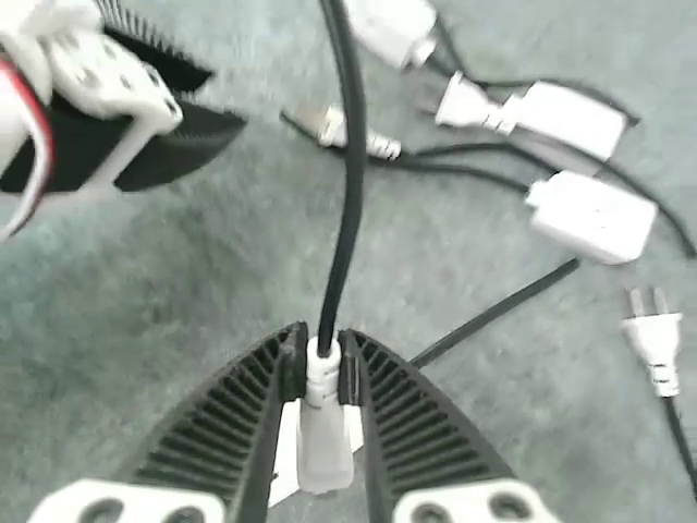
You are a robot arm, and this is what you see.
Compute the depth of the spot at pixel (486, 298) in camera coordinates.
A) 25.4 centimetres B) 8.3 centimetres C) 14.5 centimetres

A) 25.4 centimetres

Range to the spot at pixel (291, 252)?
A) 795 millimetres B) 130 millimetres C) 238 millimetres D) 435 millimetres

C) 238 millimetres

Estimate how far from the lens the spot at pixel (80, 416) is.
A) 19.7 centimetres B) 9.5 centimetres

A) 19.7 centimetres

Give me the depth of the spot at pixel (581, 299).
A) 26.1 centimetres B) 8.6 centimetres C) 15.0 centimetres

A) 26.1 centimetres

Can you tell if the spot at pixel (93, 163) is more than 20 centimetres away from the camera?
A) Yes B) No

B) No

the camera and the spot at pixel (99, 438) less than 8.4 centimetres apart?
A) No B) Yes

A) No

